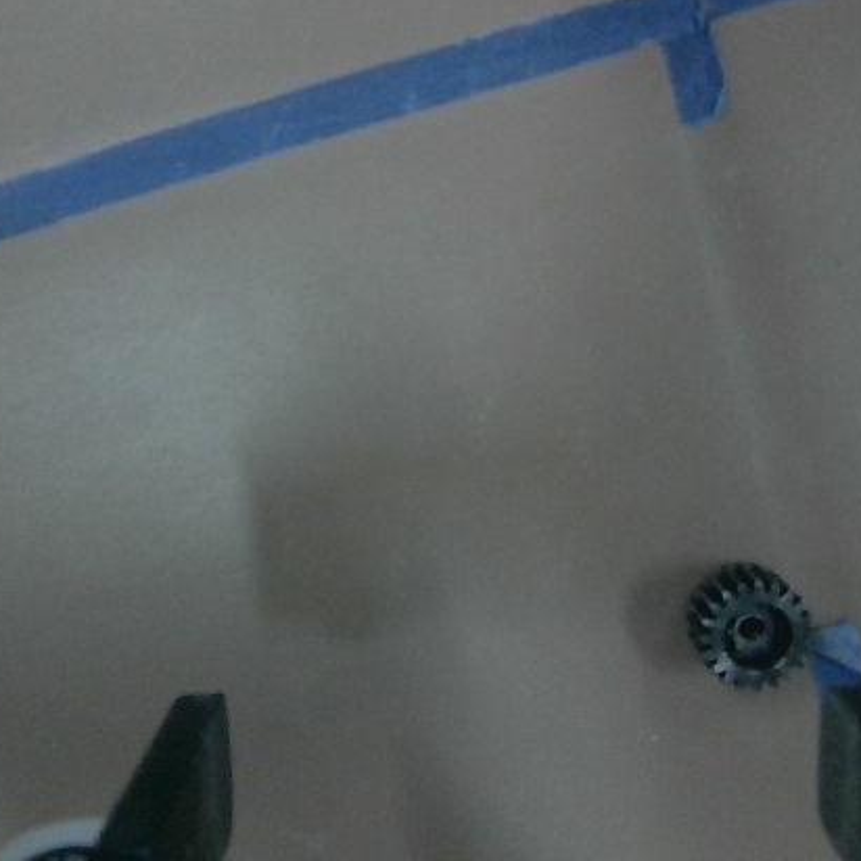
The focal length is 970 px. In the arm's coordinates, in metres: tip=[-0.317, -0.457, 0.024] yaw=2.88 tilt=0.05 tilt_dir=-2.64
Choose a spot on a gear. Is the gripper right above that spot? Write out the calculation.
Gear: pixel (751, 621)
Spot straight below the gripper: (500, 642)
Offset right in the image ≈ 0.048 m
Offset up in the image ≈ 0.005 m
Image right, in the arm's axes = (cos(yaw), sin(yaw)) = (cos(2.88), sin(2.88)) = (-0.966, 0.259)
Image up, in the arm's axes = (-sin(yaw), cos(yaw)) = (-0.259, -0.966)
Move = offset right × image right + offset up × image up = 0.048 × (-0.966, 0.259) + 0.005 × (-0.259, -0.966) = (-0.048, 0.008) m
Target = tip + move = (-0.317, -0.457) + (-0.048, 0.008) = (-0.365, -0.449) m
Length of the move = √((-0.048)² + 0.008²) = 0.049 m
Lined up (within 0.02 m)? 0.049 ≥ 0.02, so no
